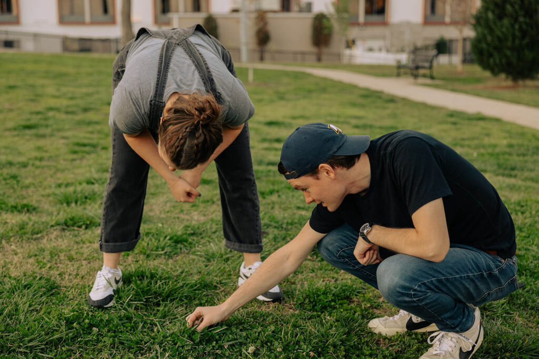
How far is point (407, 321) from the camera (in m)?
2.598
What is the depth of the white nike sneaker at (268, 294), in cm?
291.8
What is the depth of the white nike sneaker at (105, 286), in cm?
284.0
